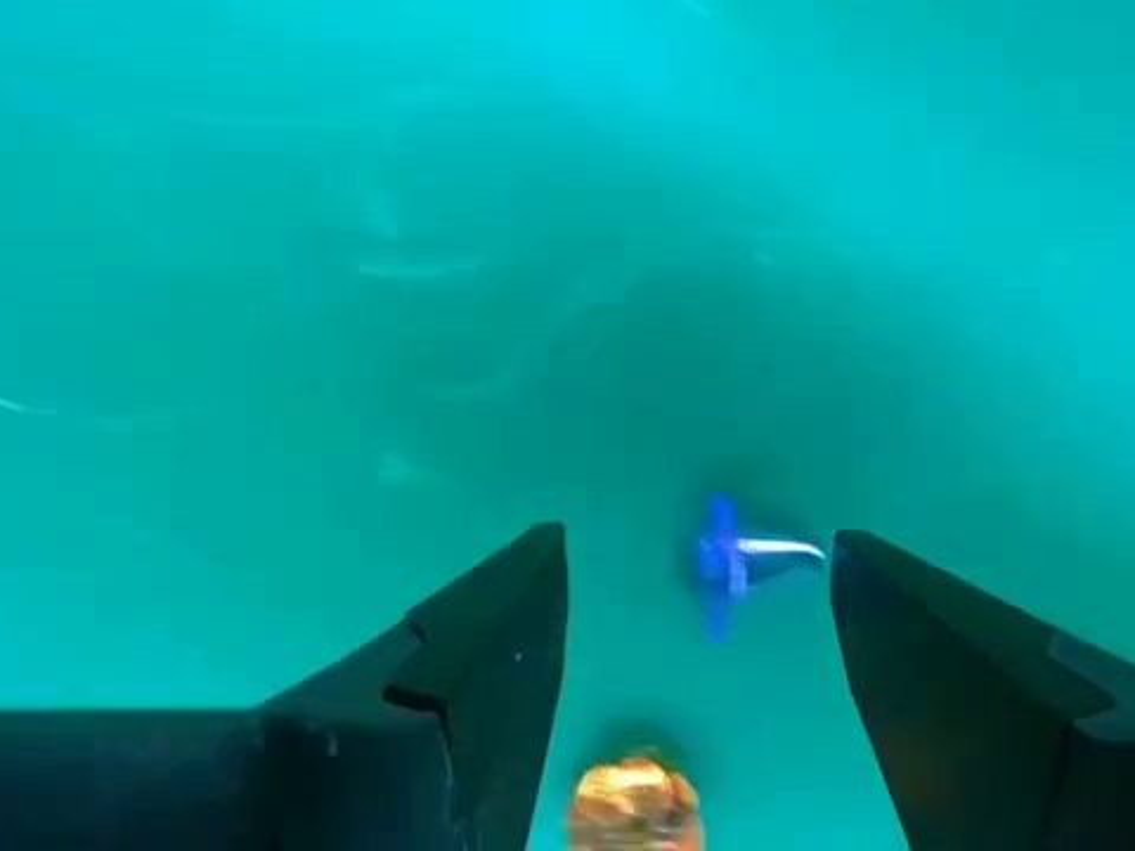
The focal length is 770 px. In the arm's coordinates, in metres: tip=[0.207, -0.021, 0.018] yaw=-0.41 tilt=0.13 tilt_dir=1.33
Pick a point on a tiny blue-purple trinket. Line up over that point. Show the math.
Tiny blue-purple trinket: at (722, 563)
Where the gripper would land: (699, 517)
Offset right in the image ≈ 0.004 m
Offset up in the image ≈ -0.008 m
Image right, in the arm's axes = (cos(yaw), sin(yaw)) = (cos(-0.41), sin(-0.41)) = (0.917, -0.399)
Image up, in the arm's axes = (-sin(yaw), cos(yaw)) = (0.399, 0.917)
Move = offset right × image right + offset up × image up = 0.004 × (0.917, -0.399) + (-0.008) × (0.399, 0.917) = (0.000, -0.009) m
Target = tip + move = (0.207, -0.021) + (0.000, -0.009) = (0.207, -0.030) m
Distance to move = √(0.000² + (-0.009)²) = 0.009 m
Lined up to begin with (within 0.02 m)? 0.009 < 0.02, so yes
